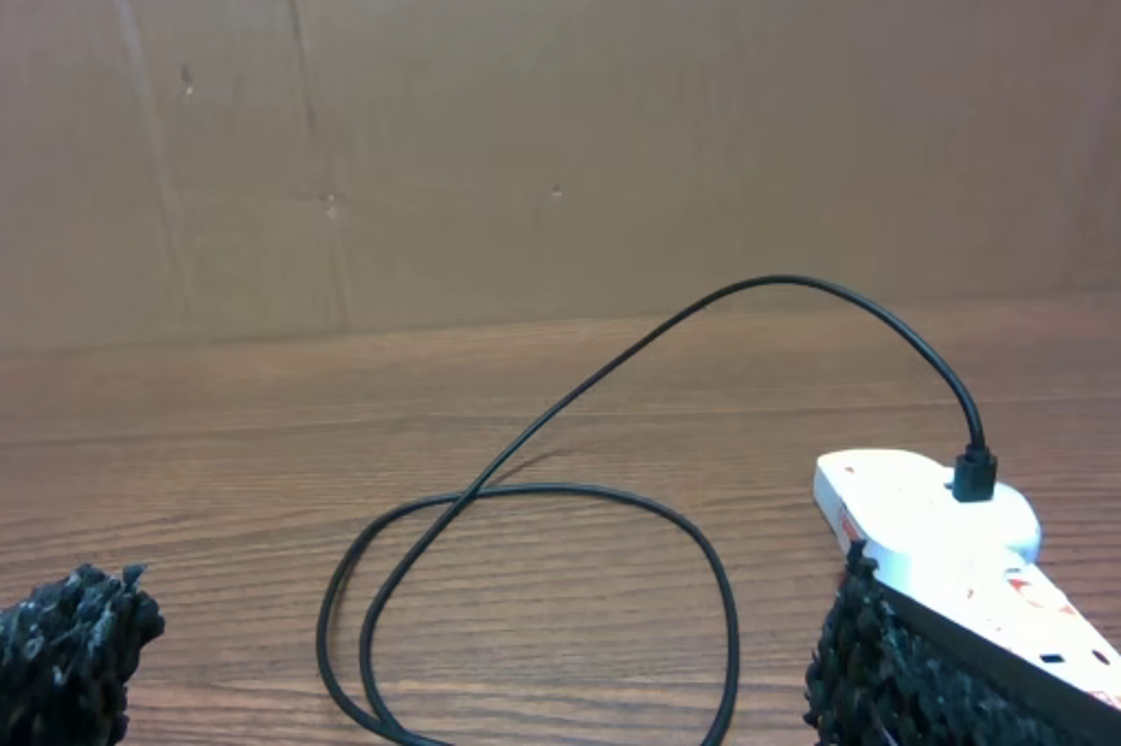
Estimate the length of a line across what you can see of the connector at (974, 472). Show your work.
Actual size ≈ 2.3 cm
Edge pixels: (974, 446), (974, 501)
Size in pixels = 501 - 446 = 55 px
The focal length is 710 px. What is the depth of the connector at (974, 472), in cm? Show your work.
Depth = focal length · actual size / size in pixels = 710 · 2.3 / 55 = 29.7 cm
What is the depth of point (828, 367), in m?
0.518
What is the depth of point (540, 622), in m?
0.330
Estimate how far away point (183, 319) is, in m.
0.658
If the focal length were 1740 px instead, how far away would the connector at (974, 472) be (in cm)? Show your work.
Depth = focal length · actual size / size in pixels = 1740 · 2.3 / 55 = 72.8 cm
